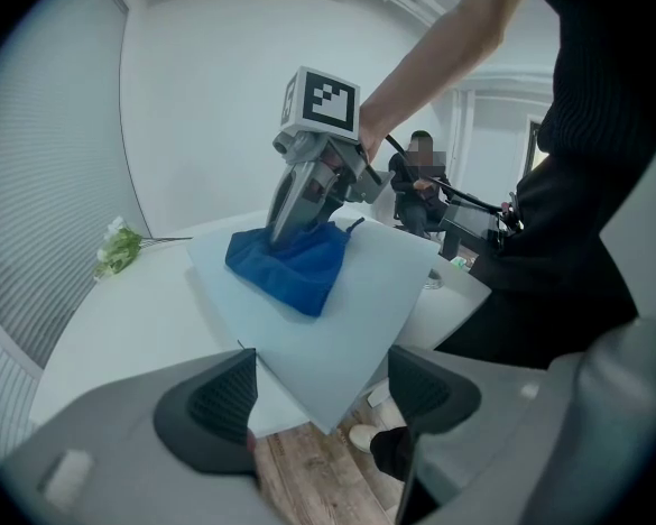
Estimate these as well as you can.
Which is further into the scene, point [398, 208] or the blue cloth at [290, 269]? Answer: point [398, 208]
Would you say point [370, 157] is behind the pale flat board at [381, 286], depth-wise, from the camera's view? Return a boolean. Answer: true
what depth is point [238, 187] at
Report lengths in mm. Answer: 805
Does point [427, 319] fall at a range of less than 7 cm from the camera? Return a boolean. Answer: false
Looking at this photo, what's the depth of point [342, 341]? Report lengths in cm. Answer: 10.7
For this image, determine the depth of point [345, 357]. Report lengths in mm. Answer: 101
